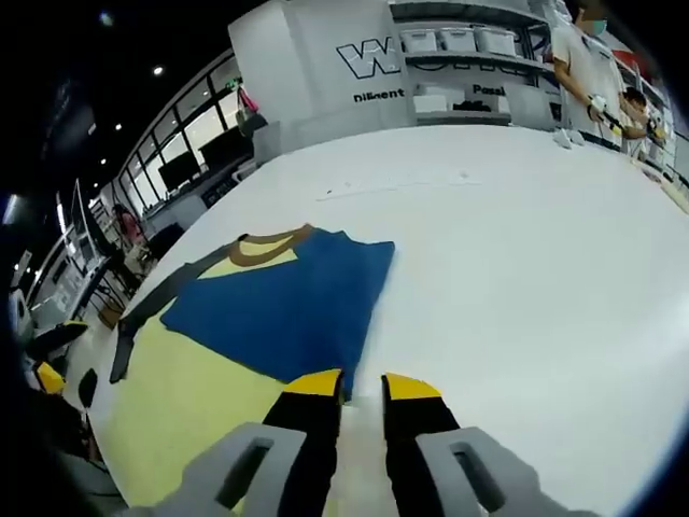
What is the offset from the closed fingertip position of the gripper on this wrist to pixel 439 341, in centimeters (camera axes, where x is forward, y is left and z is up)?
(1.5, -4.5, 0.6)

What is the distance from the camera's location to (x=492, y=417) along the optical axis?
0.094 meters

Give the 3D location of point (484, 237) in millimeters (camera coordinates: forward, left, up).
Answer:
(205, -130, 33)

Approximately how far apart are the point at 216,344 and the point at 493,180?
0.425 metres

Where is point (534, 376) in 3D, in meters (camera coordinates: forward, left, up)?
(0.101, -0.114, -0.069)

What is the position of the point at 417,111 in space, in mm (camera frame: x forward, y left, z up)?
(1447, -475, 1268)

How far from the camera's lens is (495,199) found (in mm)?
251

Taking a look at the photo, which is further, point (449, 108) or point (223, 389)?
point (449, 108)

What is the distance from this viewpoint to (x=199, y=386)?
5.93 inches

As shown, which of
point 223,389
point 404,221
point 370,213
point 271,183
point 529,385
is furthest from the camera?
point 271,183

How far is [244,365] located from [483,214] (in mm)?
291

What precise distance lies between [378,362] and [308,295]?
89mm

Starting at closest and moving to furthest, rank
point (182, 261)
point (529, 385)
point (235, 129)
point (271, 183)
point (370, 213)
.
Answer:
point (529, 385)
point (370, 213)
point (182, 261)
point (271, 183)
point (235, 129)

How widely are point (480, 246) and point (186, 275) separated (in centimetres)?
42.2

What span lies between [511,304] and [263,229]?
34.8cm

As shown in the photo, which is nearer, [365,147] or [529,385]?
[529,385]

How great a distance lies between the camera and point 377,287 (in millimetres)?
189

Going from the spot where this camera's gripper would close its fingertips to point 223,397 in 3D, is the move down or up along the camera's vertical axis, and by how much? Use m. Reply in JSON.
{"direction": "down", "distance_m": 0.049}

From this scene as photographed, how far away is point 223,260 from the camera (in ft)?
0.979

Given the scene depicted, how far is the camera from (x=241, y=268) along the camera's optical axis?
0.877 feet

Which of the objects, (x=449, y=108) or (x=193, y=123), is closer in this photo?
(x=449, y=108)

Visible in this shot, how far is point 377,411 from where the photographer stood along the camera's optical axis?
0.386 ft

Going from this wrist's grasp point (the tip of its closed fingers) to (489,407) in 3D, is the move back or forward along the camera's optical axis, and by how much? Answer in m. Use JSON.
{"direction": "back", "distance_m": 0.028}

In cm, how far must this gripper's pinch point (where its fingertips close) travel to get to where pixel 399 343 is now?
2.9

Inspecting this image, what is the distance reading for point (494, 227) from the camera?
0.692 feet

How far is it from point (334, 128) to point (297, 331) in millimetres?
1005

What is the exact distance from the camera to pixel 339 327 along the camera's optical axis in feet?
0.538
